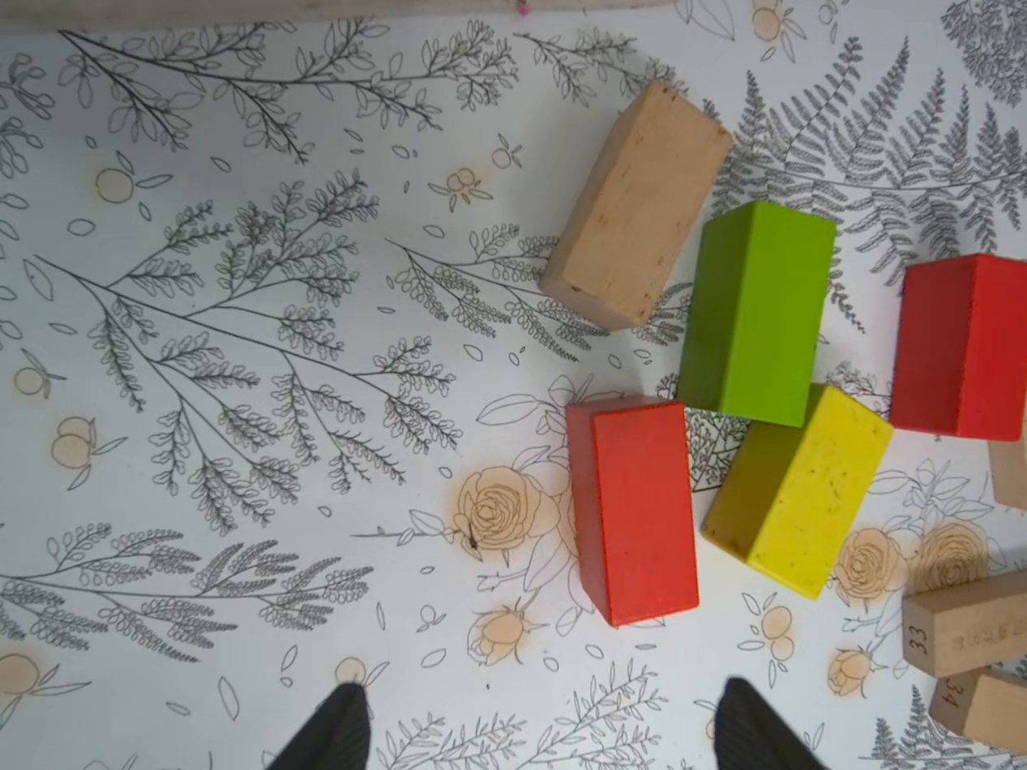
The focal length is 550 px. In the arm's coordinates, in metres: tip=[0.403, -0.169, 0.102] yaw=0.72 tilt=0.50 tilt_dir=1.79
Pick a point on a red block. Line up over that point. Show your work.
Red block: pixel (972, 301)
Spot straight below the gripper: (466, 551)
Gap right in the image: about 0.166 m
Gap up in the image: about 0.078 m
Image right, in the arm's axes = (cos(yaw), sin(yaw)) = (cos(0.72), sin(0.72)) = (0.752, 0.659)
Image up, in the arm's axes = (-sin(yaw), cos(yaw)) = (-0.659, 0.752)
Move = gap right * image right + gap up * image up = 0.166 * (0.752, 0.659) + 0.078 * (-0.659, 0.752) = (0.073, 0.168) m
Target = tip + move = (0.403, -0.169) + (0.073, 0.168) = (0.476, -0.001) m
Length of the move = sqrt(0.073^2 + 0.168^2) = 0.183 m
Lined up to begin with (within 0.02 m)? 0.183 >= 0.02, so no
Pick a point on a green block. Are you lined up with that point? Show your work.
Green block: pixel (766, 250)
Spot straight below the gripper: (466, 551)
Gap right in the image: about 0.086 m
Gap up in the image: about 0.089 m
Image right, in the arm's axes = (cos(yaw), sin(yaw)) = (cos(0.72), sin(0.72)) = (0.752, 0.659)
Image up, in the arm's axes = (-sin(yaw), cos(yaw)) = (-0.659, 0.752)
Move = gap right * image right + gap up * image up = 0.086 * (0.752, 0.659) + 0.089 * (-0.659, 0.752) = (0.006, 0.124) m
Target = tip + move = (0.403, -0.169) + (0.006, 0.124) = (0.409, -0.045) m
Length of the move = sqrt(0.006^2 + 0.124^2) = 0.124 m
Lined up (within 0.02 m)? 0.124 >= 0.02, so no
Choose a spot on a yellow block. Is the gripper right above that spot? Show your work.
Yellow block: pixel (788, 503)
Spot straight below the gripper: (466, 551)
Gap right in the image: about 0.096 m
Gap up in the image: about 0.017 m
Image right, in the arm's axes = (cos(yaw), sin(yaw)) = (cos(0.72), sin(0.72)) = (0.752, 0.659)
Image up, in the arm's axes = (-sin(yaw), cos(yaw)) = (-0.659, 0.752)
Move = gap right * image right + gap up * image up = 0.096 * (0.752, 0.659) + 0.017 * (-0.659, 0.752) = (0.061, 0.076) m
Target = tip + move = (0.403, -0.169) + (0.061, 0.076) = (0.464, -0.093) m
Length of the move = sqrt(0.061^2 + 0.076^2) = 0.097 m
Lined up (within 0.02 m)? 0.097 >= 0.02, so no
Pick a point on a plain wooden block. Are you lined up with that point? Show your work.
Plain wooden block: pixel (988, 621)
Spot straight below the gripper: (466, 551)
Gap right in the image: about 0.196 m
Gap up in the image: about -0.034 m
Image right, in the arm's axes = (cos(yaw), sin(yaw)) = (cos(0.72), sin(0.72)) = (0.752, 0.659)
Image up, in the arm's axes = (-sin(yaw), cos(yaw)) = (-0.659, 0.752)
Move = gap right * image right + gap up * image up = 0.196 * (0.752, 0.659) + (-0.034) * (-0.659, 0.752) = (0.170, 0.104) m
Target = tip + move = (0.403, -0.169) + (0.170, 0.104) = (0.573, -0.065) m
Length of the move = sqrt(0.170^2 + 0.104^2) = 0.199 m
Lined up (within 0.02 m)? 0.199 >= 0.02, so no
